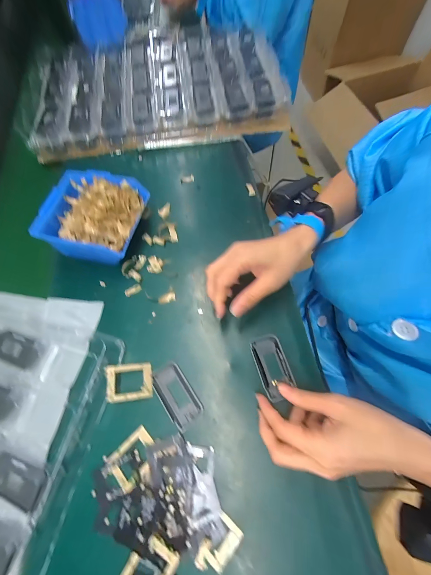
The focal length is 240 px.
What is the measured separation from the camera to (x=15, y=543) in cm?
24.3

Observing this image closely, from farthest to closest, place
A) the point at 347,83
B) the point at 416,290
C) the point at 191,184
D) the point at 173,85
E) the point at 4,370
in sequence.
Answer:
the point at 347,83
the point at 173,85
the point at 191,184
the point at 4,370
the point at 416,290

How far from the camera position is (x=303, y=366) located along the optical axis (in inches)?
12.26

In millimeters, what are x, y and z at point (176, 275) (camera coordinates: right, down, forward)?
(-59, -18, 372)

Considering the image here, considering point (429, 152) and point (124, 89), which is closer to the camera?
point (429, 152)

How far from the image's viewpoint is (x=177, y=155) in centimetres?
48.0

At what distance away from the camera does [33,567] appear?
24.8cm

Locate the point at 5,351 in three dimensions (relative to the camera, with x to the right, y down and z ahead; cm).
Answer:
(-27.9, 8.6, 32.3)

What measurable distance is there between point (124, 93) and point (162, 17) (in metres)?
0.439

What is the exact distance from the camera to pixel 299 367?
0.310 meters

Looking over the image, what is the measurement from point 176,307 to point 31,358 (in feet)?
0.647

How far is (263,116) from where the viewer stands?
475 millimetres

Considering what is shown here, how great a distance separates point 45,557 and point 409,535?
1.147 ft

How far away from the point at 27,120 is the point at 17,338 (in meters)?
0.426

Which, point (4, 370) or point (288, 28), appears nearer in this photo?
point (4, 370)

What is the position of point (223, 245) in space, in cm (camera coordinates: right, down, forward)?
(1.2, -6.7, 39.1)

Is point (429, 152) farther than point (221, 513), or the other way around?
point (221, 513)

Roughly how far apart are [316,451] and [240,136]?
1.731 feet

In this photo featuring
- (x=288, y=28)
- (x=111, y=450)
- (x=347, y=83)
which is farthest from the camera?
(x=347, y=83)

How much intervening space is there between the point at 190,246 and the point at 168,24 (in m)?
0.764

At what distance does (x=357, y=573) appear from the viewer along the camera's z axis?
0.231 m

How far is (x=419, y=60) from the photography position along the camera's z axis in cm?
119.4

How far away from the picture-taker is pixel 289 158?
4.534ft
